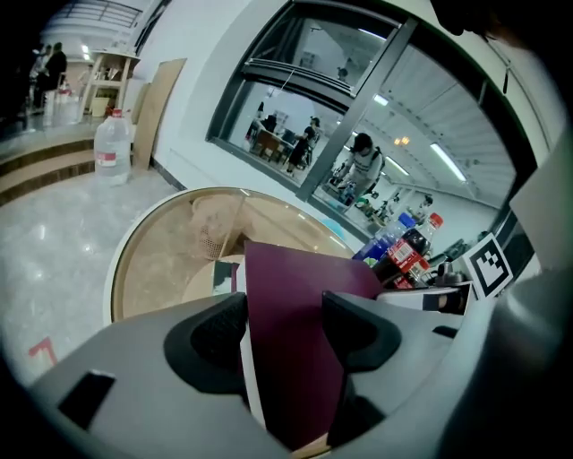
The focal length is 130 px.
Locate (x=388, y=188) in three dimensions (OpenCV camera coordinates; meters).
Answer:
(4.558, -1.651, 5.012)

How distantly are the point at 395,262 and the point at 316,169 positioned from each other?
65.5cm

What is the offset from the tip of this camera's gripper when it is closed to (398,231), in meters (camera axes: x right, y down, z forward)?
(0.273, -0.039, 0.165)

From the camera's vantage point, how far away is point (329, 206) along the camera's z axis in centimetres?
90.8

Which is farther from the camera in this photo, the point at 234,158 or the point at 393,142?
the point at 393,142

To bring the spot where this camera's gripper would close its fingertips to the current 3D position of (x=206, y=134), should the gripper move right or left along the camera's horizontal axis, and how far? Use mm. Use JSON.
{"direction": "left", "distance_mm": 655}

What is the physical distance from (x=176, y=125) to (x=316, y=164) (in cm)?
103.8

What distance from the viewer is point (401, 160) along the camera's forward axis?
12.629 feet

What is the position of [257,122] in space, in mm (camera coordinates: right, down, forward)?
(-822, -3104, 3421)

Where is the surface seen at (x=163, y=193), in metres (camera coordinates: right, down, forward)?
(-0.932, -0.252, 0.815)

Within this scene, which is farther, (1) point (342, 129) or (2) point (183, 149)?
(2) point (183, 149)

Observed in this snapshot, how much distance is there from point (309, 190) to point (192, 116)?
99.6cm

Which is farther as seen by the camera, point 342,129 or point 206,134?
point 206,134

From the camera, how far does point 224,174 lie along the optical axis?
0.762 meters

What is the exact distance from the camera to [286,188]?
89.0 centimetres

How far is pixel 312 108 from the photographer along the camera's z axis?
4.234 meters

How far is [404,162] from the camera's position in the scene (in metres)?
3.817

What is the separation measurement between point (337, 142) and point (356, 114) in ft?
0.649

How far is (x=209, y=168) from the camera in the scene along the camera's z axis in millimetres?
757

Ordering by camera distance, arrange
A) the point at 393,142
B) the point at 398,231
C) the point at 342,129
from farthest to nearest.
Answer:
the point at 393,142 > the point at 342,129 > the point at 398,231

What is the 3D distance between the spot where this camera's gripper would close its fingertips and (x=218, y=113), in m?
1.316

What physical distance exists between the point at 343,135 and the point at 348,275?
30.18 inches

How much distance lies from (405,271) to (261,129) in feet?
14.365

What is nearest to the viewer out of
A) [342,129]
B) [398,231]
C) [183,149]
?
[398,231]

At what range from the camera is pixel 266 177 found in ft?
2.964

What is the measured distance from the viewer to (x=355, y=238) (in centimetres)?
86.9
